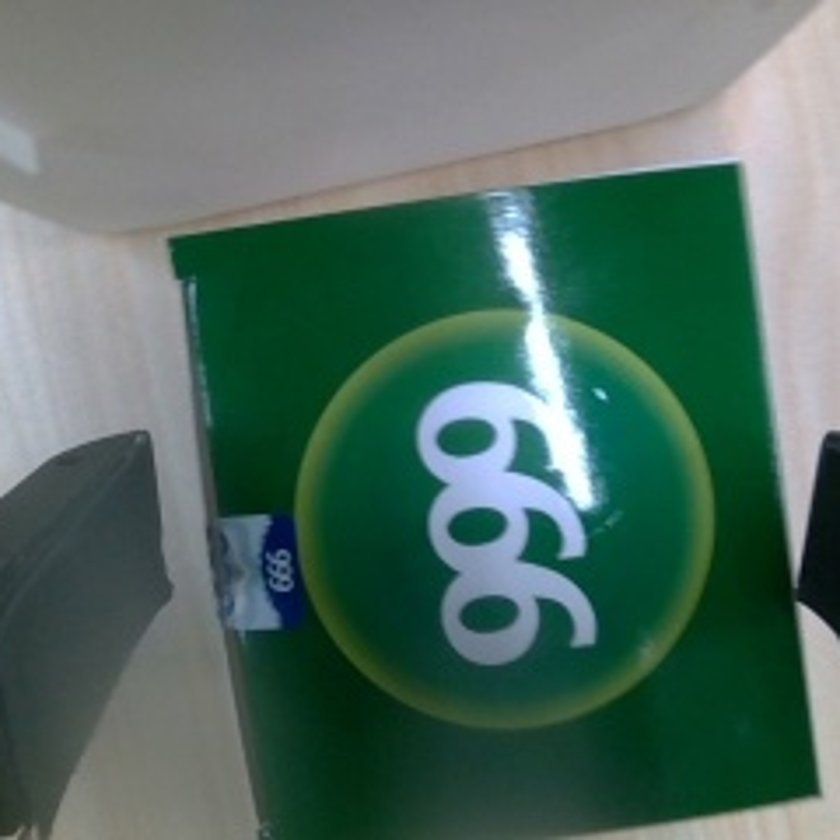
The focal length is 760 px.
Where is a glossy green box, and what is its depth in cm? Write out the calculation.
Position in the image: (481, 355)
Endpoints: (227, 551), (776, 481)
Size in pixels = √((776 − 227)² + (551 − 481)²) = 553 px
Physical size ≈ 7.2 cm
Depth = focal length × physical size ÷ size in pixels = 760 × 7.2 ÷ 553 = 9.9 cm
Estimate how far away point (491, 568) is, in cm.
9.9
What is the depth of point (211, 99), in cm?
10.6
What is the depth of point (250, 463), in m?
0.10
